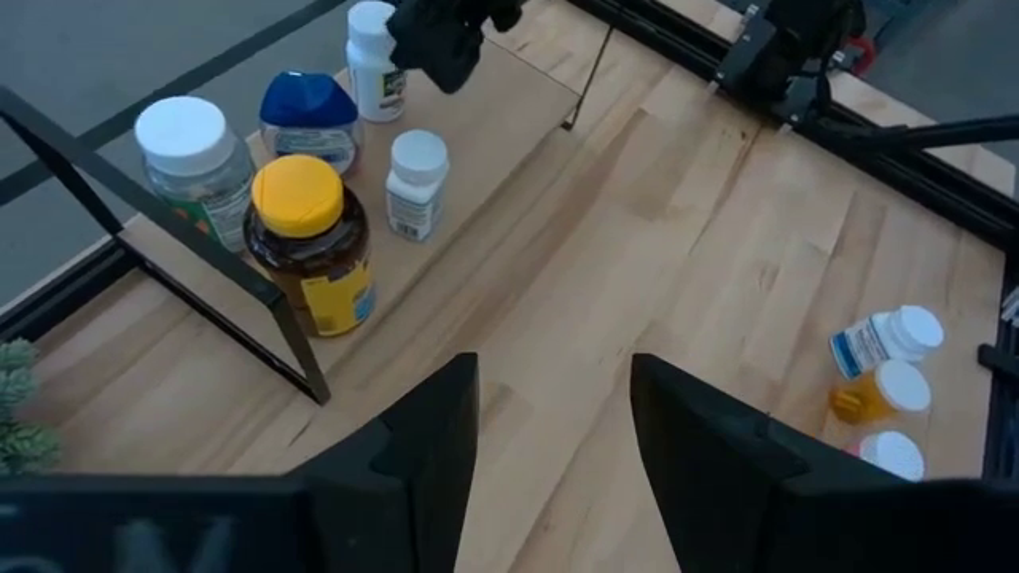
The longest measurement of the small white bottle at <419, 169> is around 8.8cm.
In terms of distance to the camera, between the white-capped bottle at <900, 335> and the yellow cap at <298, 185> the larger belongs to the white-capped bottle.
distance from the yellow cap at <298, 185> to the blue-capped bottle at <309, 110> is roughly 12.1cm
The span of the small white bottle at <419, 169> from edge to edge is 4.1cm.
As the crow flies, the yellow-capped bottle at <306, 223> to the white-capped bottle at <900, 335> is 49.0cm.
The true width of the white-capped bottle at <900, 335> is 4.3cm.
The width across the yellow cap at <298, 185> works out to 4.6cm.
